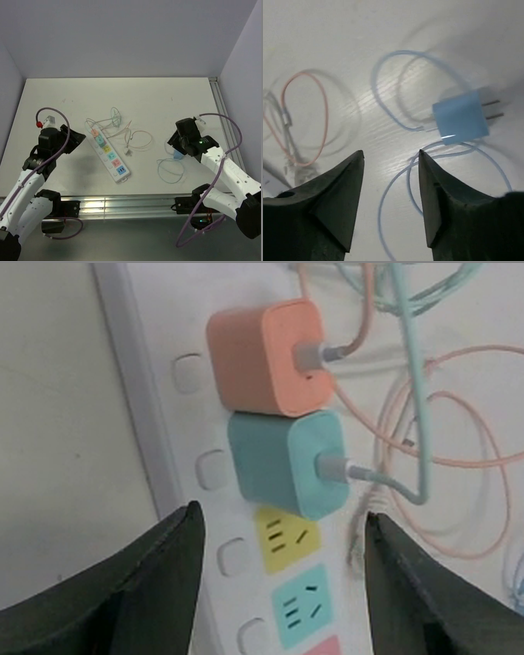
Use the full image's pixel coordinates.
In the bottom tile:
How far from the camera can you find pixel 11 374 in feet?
0.77

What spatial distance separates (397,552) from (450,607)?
27mm

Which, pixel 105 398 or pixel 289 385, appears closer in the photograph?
pixel 289 385

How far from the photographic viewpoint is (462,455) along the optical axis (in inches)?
17.29

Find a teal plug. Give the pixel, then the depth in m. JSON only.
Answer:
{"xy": [288, 462], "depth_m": 0.232}

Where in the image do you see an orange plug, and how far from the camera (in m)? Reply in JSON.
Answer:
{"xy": [268, 359], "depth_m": 0.217}

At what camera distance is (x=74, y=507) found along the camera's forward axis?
25.7 centimetres

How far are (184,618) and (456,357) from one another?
350 mm

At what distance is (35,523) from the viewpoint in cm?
24.7

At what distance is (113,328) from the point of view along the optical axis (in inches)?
9.81

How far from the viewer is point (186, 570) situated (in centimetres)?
13.1

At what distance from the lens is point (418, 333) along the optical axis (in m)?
0.39

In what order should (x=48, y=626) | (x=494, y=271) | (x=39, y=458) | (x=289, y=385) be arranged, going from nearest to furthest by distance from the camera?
1. (x=48, y=626)
2. (x=289, y=385)
3. (x=39, y=458)
4. (x=494, y=271)

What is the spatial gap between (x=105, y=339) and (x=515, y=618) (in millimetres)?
215

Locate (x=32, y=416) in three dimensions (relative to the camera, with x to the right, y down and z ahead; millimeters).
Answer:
(-89, -17, 242)

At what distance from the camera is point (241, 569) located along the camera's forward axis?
275 mm

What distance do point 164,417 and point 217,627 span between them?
97 millimetres

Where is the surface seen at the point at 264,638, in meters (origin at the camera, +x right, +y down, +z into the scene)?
(0.002, 0.085, 0.288)

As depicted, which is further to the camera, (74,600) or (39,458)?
(39,458)
